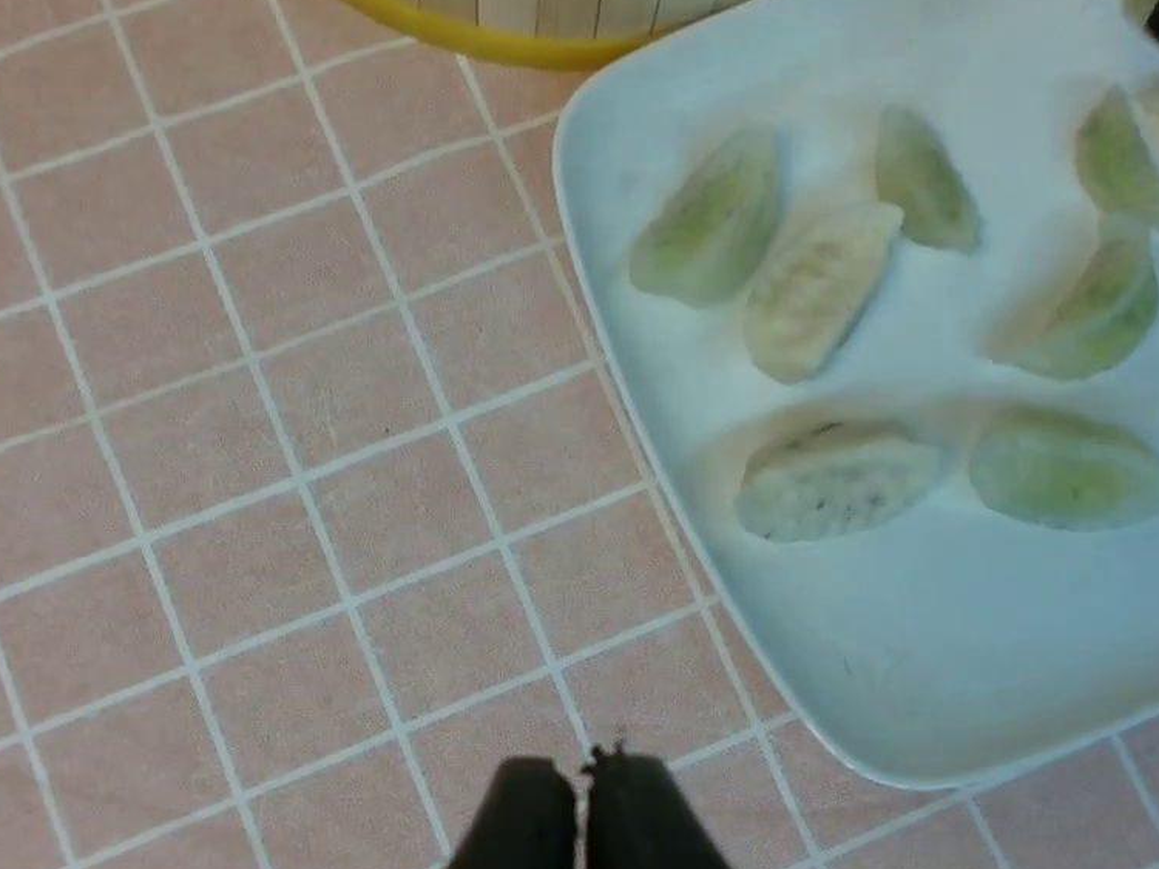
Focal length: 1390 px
**Question:** will need to grip the pale green dumpling seen at x=702, y=243, how wide is it
(in cm) Number only.
**Answer:** 3.2

